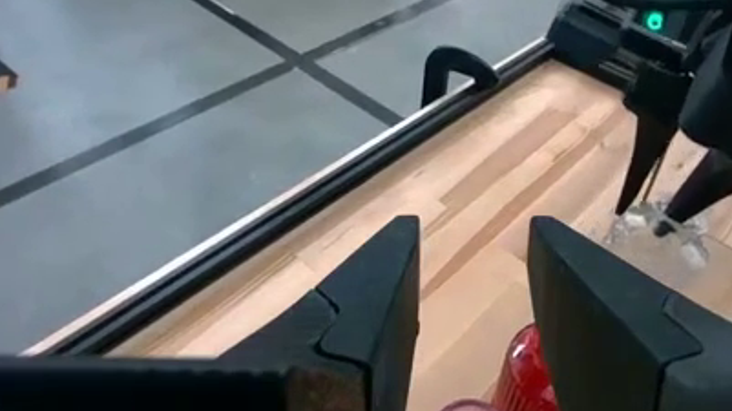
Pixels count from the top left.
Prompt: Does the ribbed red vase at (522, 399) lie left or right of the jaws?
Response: Right.

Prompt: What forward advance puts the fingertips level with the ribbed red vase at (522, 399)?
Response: 12.7 centimetres.

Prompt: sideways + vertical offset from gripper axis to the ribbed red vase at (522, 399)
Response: 3.5 centimetres right, 15.8 centimetres down.

